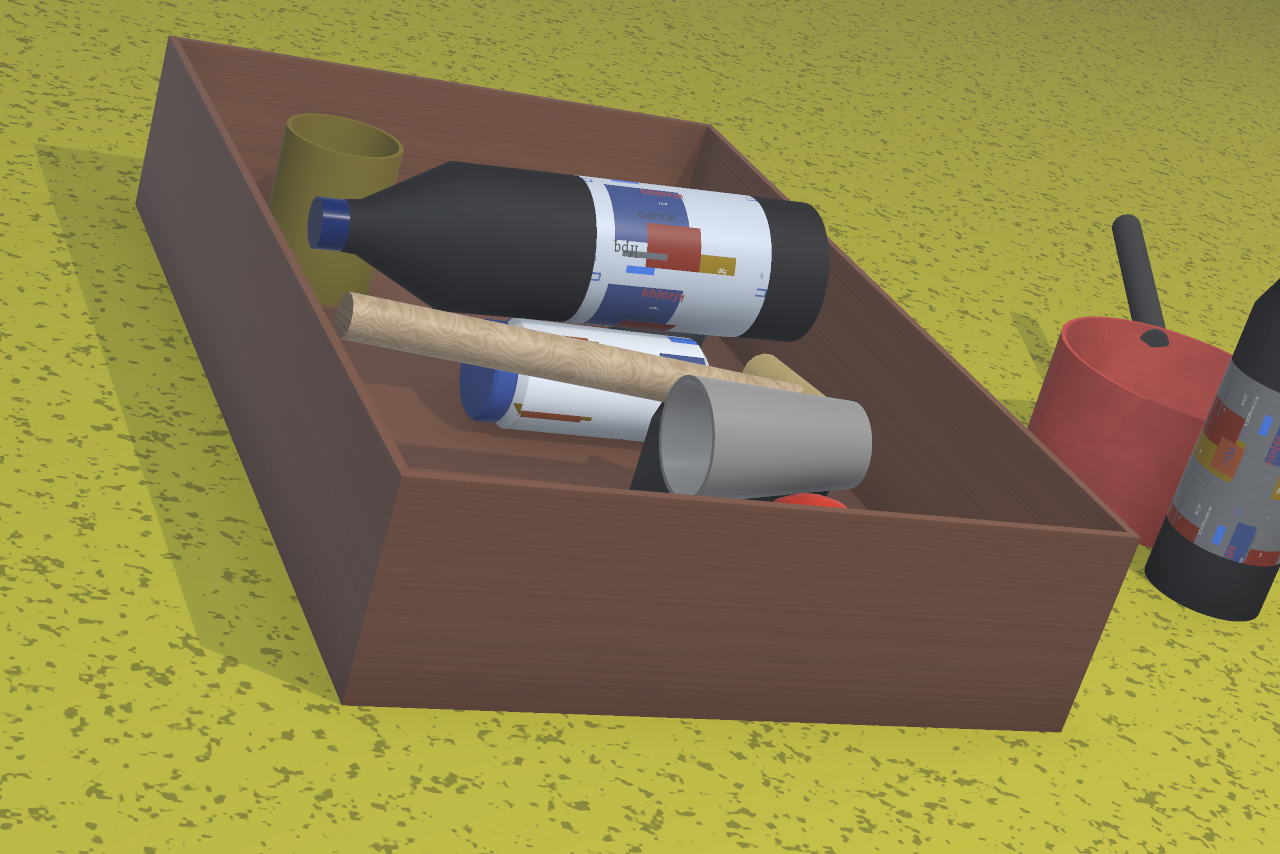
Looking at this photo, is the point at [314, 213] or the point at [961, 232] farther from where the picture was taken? point at [961, 232]
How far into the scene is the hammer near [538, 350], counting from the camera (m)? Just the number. 1.2
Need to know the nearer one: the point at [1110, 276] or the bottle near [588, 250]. bottle near [588, 250]
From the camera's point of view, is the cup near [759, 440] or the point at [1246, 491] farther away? point at [1246, 491]
